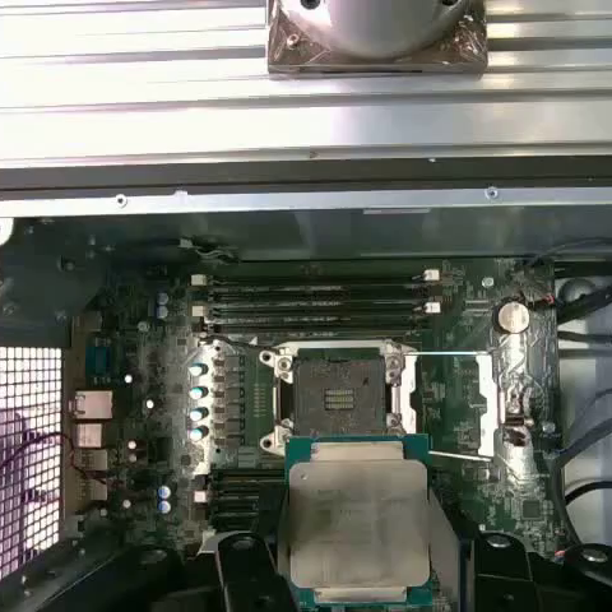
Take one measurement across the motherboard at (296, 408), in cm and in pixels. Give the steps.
Real size ≈ 30.1 cm
Endpoints: (75, 408), (557, 408)
Size in the image = 557 - 75 = 482 px
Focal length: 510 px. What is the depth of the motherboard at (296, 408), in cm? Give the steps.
Depth = focal length · real size / size in the image = 510 · 30.1 / 482 = 31.8 cm
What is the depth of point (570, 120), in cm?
36.4
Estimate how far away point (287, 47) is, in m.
0.363
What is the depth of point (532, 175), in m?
0.185
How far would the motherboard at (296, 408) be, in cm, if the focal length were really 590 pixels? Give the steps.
Depth = focal length · real size / size in the image = 590 · 30.1 / 482 = 36.8 cm
